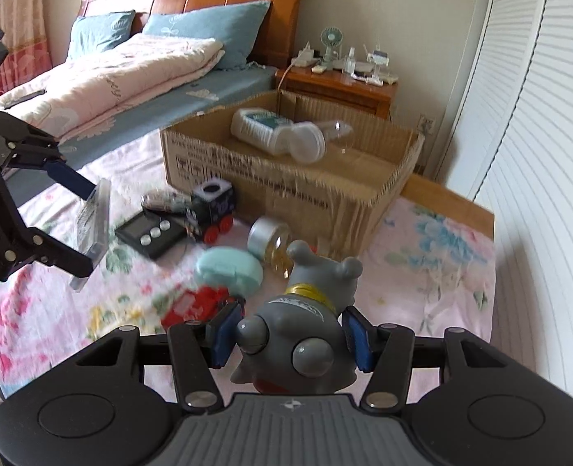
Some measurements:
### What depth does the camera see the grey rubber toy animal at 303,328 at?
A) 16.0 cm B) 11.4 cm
B

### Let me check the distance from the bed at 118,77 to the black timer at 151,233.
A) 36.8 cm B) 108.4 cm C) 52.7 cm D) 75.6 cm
D

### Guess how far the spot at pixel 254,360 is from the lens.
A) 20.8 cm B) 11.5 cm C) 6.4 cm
B

